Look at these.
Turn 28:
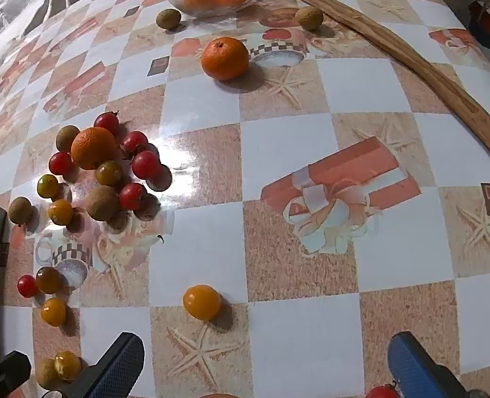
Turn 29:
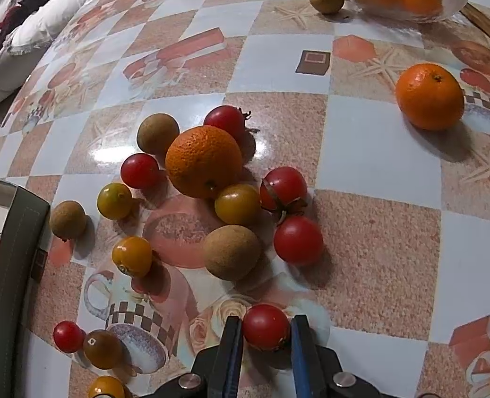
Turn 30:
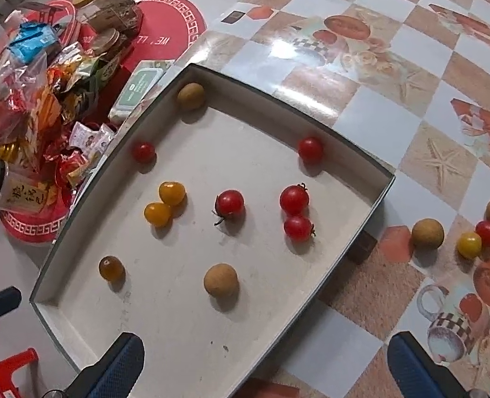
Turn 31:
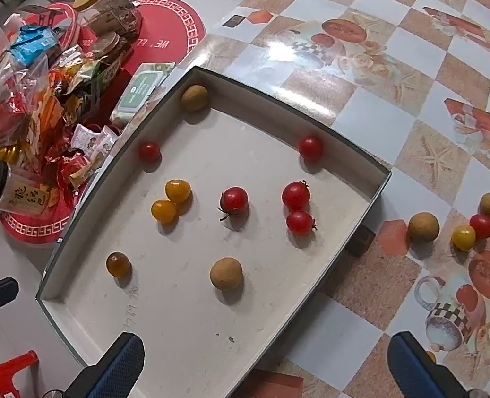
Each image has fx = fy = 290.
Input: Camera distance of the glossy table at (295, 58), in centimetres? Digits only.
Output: 28.7
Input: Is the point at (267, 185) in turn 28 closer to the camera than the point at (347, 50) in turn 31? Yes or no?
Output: Yes.
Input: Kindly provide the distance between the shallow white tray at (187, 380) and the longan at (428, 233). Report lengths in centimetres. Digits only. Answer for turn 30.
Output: 22.5
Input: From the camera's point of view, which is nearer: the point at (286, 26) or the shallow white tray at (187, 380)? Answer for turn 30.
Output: shallow white tray at (187, 380)
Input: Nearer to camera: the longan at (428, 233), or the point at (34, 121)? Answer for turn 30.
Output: longan at (428, 233)
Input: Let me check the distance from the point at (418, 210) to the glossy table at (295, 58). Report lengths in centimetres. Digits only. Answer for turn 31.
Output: 19.8
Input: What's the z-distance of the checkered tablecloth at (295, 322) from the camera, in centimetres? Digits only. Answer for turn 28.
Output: 15.3
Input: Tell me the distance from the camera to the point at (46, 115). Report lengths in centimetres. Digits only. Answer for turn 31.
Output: 47.9
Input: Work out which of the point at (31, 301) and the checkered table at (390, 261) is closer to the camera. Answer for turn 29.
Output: checkered table at (390, 261)
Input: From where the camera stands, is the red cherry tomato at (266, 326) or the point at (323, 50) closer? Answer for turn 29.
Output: red cherry tomato at (266, 326)
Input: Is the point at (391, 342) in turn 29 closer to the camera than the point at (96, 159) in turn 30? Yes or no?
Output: Yes.
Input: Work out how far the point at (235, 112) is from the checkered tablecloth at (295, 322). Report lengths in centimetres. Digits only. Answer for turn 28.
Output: 15.6
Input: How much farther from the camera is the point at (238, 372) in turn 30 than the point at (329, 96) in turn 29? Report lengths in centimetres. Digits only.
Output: 3.6
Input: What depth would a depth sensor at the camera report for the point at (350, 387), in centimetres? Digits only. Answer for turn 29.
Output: 6.4
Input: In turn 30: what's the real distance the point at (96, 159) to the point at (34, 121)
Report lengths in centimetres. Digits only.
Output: 21.2
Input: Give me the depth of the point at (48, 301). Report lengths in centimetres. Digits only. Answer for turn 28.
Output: 17.4
